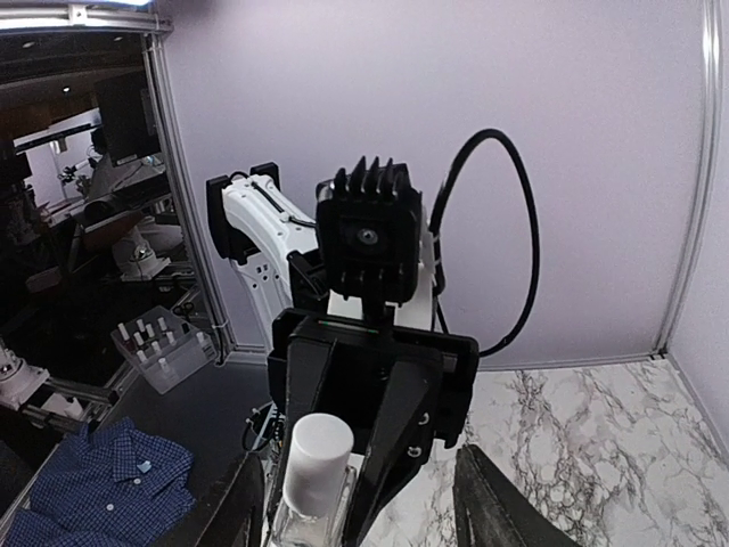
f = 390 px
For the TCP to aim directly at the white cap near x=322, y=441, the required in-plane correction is 0.9 centimeters to the left and 0.9 centimeters up.
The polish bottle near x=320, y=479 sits 1.1 centimeters from the gripper's fingertips.
